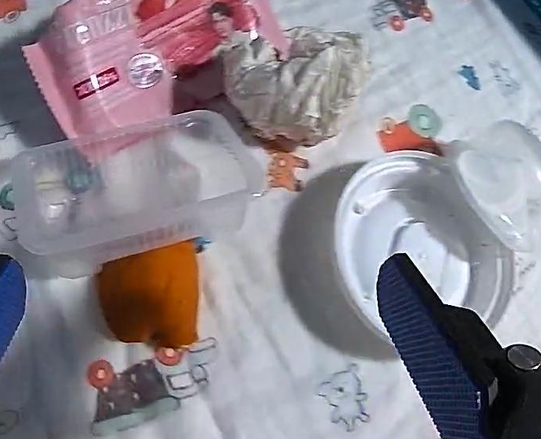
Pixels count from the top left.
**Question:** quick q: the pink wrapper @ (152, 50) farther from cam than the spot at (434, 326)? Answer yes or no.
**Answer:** yes

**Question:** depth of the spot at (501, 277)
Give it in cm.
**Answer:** Its depth is about 21.1 cm.

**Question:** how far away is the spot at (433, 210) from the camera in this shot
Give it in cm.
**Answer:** I'd say 23.1 cm.

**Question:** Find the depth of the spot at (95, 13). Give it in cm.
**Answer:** I'd estimate 18.1 cm.

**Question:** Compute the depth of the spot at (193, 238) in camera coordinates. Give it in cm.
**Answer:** Close to 19.9 cm.

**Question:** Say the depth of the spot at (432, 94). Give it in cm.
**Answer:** 26.4 cm from the camera.

